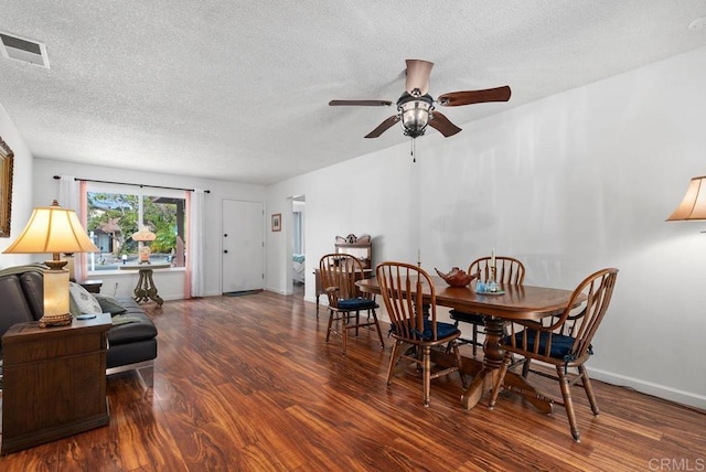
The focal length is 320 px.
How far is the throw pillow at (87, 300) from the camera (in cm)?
259.1
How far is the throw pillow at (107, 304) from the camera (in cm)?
311.9
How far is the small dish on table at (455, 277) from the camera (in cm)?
261.1
